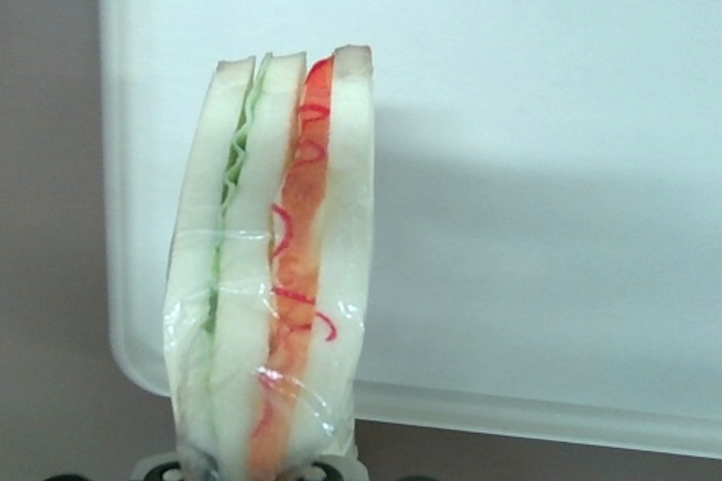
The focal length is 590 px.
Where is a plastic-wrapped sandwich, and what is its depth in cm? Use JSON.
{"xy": [273, 236], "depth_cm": 14.3}
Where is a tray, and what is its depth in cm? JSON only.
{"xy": [578, 271], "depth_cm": 30.5}
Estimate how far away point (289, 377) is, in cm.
12.6
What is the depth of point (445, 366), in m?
0.330
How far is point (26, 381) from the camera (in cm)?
35.8
